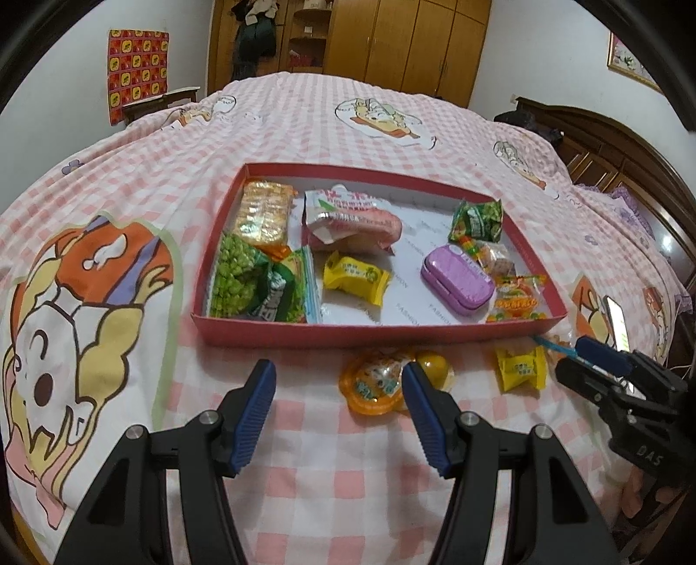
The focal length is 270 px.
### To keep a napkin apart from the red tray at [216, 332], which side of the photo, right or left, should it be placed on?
right

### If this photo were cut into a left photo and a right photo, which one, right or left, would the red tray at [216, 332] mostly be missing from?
right

